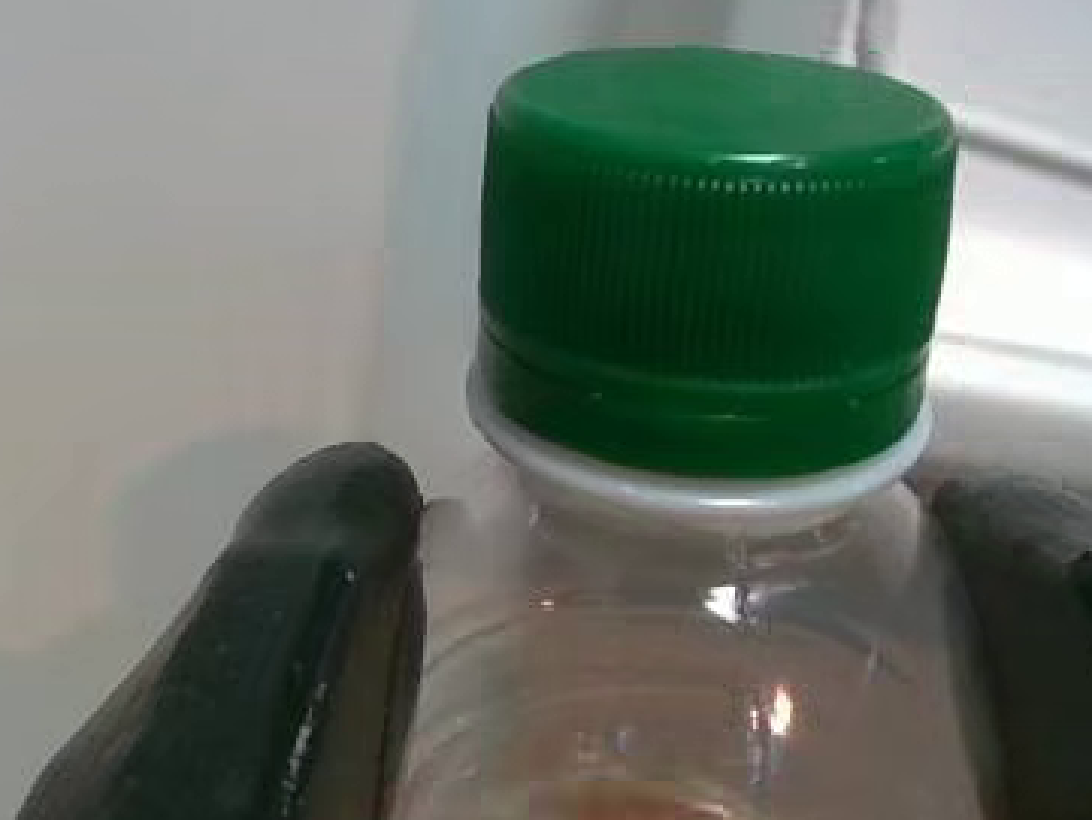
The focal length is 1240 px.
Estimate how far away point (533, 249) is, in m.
0.074
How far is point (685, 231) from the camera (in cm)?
6.8
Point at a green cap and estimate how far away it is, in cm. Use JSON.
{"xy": [718, 252], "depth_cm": 6.8}
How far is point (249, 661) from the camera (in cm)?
6.5
